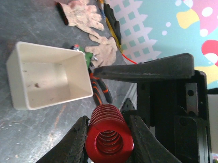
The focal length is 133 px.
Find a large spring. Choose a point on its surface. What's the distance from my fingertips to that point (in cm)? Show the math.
Where the fingertips would meet: at (111, 129), depth ~ 9.5 cm
Large spring: at (109, 136), depth ~ 8.7 cm
Ahead = object depth - fingertip depth = 8.7 - 9.5 = -0.8 cm
Right of the fingertips ~ -0.2 cm
Down from the fingertips ~ 0.2 cm
Total distance = sqrt(ahead**2 + right**2 + down**2) = sqrt((-0.8)**2 + (-0.2)**2 + 0.2**2) = 0.8 cm
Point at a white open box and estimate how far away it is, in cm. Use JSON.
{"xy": [48, 80], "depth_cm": 30.4}
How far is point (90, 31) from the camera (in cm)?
47.9
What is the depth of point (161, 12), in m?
0.580
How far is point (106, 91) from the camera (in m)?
0.452
